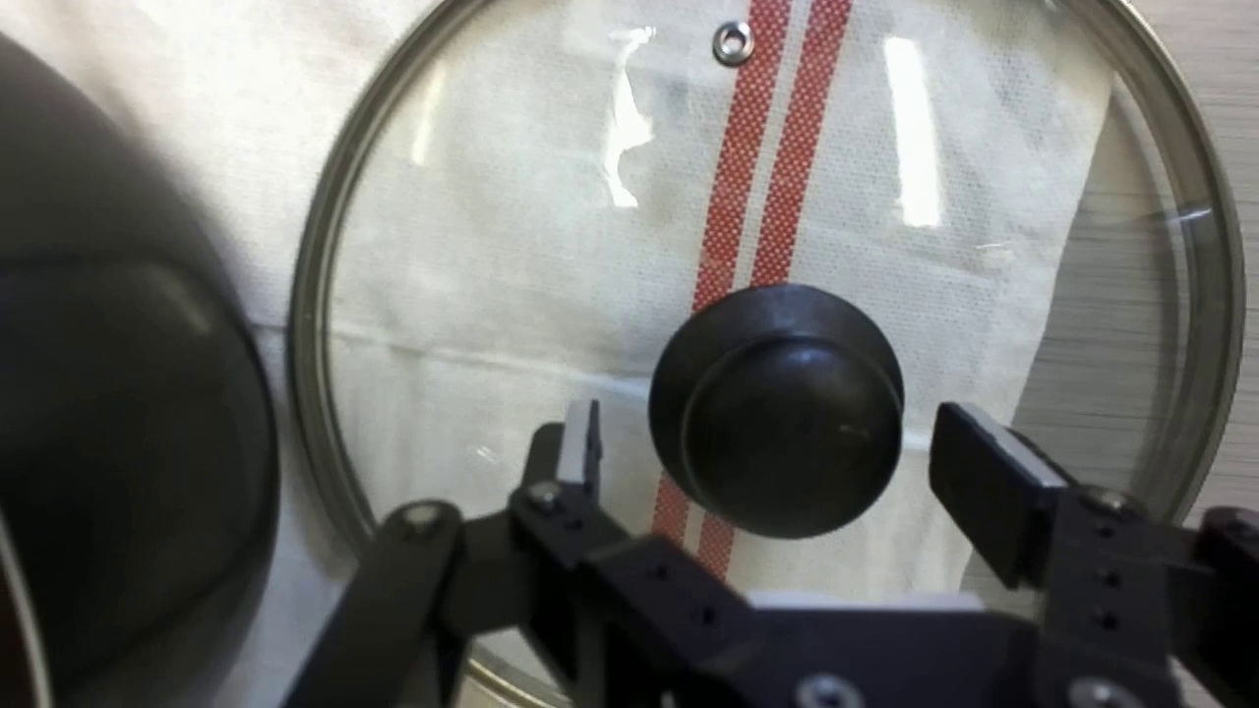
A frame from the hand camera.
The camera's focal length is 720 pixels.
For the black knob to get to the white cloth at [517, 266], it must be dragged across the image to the left.
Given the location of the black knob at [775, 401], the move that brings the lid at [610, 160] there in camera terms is 34 mm right, 60 mm down and 44 mm back.
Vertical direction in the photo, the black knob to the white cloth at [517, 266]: up.
